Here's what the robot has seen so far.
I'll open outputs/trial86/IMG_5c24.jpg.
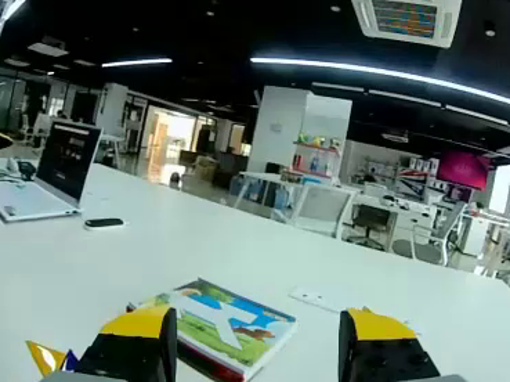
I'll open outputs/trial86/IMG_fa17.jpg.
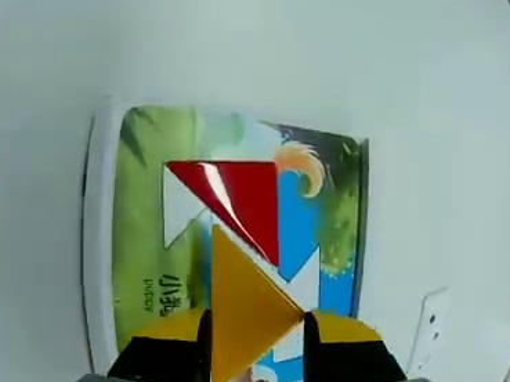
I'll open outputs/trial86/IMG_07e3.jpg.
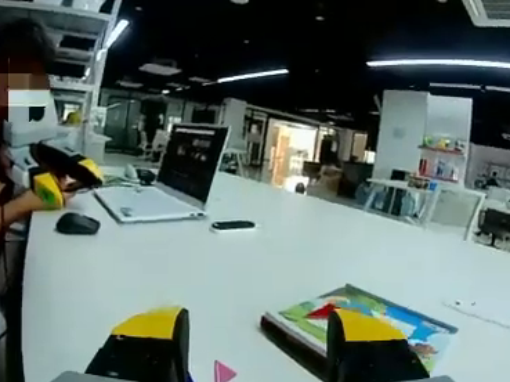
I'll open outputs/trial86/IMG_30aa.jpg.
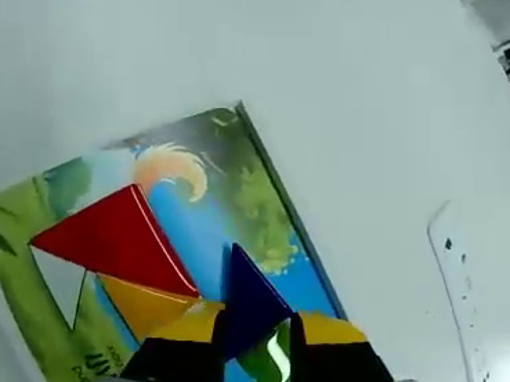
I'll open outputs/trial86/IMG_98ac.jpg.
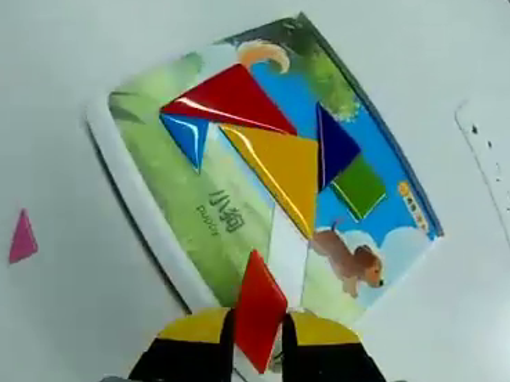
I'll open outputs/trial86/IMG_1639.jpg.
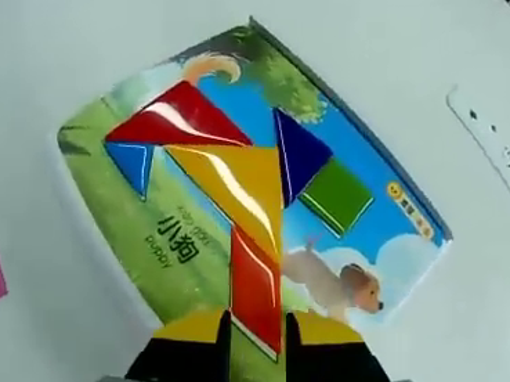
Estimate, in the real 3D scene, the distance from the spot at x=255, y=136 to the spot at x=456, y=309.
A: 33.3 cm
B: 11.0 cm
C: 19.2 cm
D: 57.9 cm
C
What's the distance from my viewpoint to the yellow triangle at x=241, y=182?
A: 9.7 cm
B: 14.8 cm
B
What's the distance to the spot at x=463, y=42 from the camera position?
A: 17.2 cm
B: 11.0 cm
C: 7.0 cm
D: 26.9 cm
D
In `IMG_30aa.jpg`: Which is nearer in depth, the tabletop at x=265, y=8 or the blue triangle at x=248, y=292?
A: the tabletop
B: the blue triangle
B
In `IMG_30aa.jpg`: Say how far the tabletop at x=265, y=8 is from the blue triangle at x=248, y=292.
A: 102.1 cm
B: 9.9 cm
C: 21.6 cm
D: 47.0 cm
C
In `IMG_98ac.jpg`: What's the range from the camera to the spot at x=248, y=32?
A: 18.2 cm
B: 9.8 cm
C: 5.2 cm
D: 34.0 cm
A
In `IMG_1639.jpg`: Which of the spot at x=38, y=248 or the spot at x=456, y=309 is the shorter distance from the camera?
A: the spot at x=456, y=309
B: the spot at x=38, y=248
B
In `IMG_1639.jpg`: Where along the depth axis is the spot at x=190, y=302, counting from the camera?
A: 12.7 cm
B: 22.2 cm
A
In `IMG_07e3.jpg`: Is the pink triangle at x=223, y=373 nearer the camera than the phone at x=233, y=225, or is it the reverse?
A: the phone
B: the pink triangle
B
